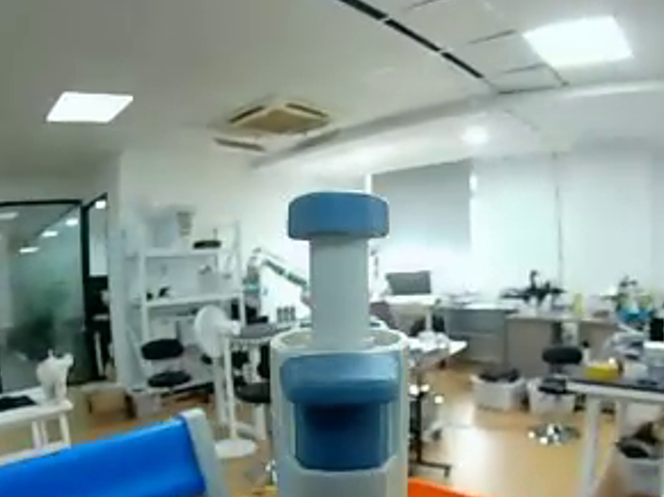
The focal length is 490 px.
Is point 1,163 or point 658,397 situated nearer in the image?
point 658,397

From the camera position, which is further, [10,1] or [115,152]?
[115,152]

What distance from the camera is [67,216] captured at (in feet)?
17.842

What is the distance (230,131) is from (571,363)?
366.2cm

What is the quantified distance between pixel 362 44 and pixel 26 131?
115.53 inches

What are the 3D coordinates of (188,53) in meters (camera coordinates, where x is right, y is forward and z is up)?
(-0.917, 2.935, 1.317)

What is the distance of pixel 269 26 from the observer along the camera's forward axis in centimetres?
269.6

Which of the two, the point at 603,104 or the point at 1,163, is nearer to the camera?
the point at 603,104

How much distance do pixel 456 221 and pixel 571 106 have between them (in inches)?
93.77

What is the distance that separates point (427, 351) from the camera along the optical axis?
7.334ft

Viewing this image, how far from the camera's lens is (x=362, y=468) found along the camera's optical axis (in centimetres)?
7.3

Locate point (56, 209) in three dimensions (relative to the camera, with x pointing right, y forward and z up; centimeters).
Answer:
(-337.1, 533.5, 63.6)

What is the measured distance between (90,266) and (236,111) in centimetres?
292.6

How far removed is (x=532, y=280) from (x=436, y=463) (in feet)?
8.152

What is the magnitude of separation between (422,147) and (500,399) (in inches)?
110.88

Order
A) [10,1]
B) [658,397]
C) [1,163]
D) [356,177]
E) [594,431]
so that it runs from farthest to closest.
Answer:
[356,177] → [1,163] → [10,1] → [594,431] → [658,397]

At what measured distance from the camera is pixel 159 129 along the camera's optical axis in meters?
4.341

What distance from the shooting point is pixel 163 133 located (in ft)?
14.687

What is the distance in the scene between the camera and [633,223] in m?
4.335

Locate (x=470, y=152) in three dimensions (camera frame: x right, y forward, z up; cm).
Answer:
(153.7, 529.9, 113.1)

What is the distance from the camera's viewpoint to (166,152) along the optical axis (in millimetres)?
5027

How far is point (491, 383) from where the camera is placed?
3.646 metres

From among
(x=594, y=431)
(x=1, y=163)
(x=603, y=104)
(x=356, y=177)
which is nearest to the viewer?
(x=594, y=431)
